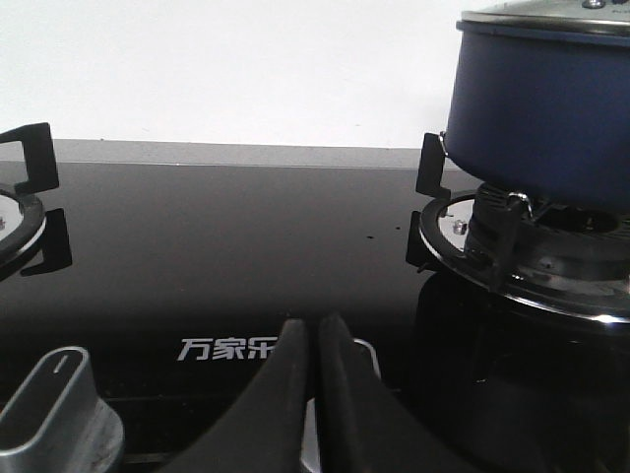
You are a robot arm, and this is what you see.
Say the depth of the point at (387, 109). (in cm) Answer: 56.3 cm
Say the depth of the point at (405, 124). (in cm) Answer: 57.3 cm
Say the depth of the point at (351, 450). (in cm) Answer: 6.5 cm
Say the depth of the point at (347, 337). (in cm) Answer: 10.0 cm
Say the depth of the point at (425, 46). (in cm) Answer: 53.6 cm
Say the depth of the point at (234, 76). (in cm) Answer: 52.9 cm
